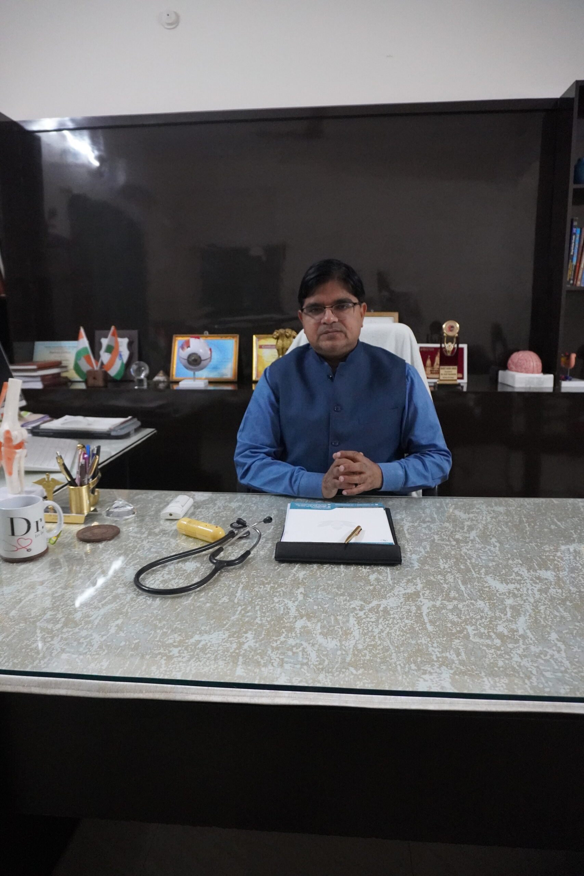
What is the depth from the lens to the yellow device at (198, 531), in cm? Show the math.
Edge pixels: (177, 523), (223, 537)
Actual size across the view ~ 9.3 cm
Size in pixels = sqrt((223 - 177)**2 + (537 - 523)**2) = 48 px
Focal length ~ 580 px
Depth = focal length * actual size / size in pixels = 580 * 9.3 / 48 = 112.4 cm
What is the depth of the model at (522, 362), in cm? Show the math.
Edge pixels: (507, 362), (542, 363)
Actual size across the view ~ 15.5 cm
Size in pixels = sqrt((542 - 507)**2 + (363 - 362)**2) = 35 px
Depth = focal length * actual size / size in pixels = 580 * 15.5 / 35 = 256.9 cm
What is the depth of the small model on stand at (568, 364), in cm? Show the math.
Edge pixels: (568, 352), (566, 380)
Actual size across the view ~ 12.2 cm
Size in pixels = sqrt((568 - 566)**2 + (380 - 352)**2) = 28 px
Depth = focal length * actual size / size in pixels = 580 * 12.2 / 28 = 252.7 cm
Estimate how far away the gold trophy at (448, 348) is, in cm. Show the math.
Edge pixels: (450, 320), (448, 383)
Actual size across the view ~ 29.1 cm
Size in pixels = sqrt((450 - 448)**2 + (383 - 320)**2) = 63 px
Depth = focal length * actual size / size in pixels = 580 * 29.1 / 63 = 267.9 cm
